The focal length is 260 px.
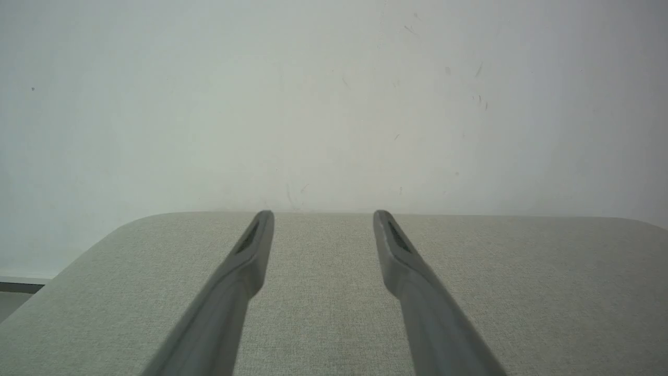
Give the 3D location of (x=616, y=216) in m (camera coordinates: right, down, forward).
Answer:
(0.743, 0.094, 0.633)

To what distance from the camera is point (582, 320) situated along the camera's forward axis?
25.4 cm

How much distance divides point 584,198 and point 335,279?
0.695m

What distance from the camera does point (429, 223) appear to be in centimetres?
43.1

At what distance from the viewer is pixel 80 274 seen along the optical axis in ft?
1.046

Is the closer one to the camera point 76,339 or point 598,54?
point 76,339

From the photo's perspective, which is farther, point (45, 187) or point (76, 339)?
point (45, 187)

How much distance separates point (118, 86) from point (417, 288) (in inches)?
24.81

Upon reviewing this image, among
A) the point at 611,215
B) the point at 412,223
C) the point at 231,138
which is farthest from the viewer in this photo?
the point at 611,215

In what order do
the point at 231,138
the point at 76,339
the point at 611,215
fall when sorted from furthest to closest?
the point at 611,215 → the point at 231,138 → the point at 76,339

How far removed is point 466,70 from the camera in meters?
0.487

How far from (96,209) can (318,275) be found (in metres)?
0.610

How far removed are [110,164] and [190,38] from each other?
0.328 metres

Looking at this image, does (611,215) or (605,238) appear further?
(611,215)

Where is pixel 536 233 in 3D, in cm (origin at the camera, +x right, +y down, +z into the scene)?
(33.5, 8.6, 41.1)

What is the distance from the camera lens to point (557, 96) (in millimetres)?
509

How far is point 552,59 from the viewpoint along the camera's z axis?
0.481 meters

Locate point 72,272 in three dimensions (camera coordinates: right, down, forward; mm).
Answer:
(-344, 121, 324)

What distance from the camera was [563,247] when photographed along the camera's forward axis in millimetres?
374

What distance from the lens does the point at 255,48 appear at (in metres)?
0.461

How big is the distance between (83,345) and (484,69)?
27.29 inches

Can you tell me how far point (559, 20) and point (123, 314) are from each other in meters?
0.802

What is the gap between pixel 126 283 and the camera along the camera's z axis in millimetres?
299
